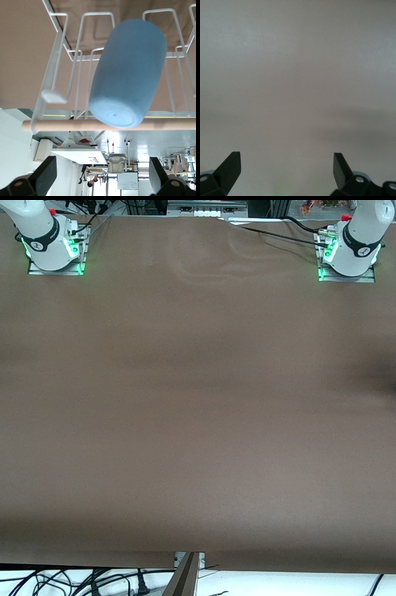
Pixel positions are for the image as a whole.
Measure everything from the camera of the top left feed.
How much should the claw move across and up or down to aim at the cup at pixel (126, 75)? 21 millimetres to the right, 85 millimetres up
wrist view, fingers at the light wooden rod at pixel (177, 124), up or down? up
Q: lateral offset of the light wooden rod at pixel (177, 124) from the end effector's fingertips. 84 millimetres to the right
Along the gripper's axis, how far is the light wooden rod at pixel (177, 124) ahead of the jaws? about 19 millimetres
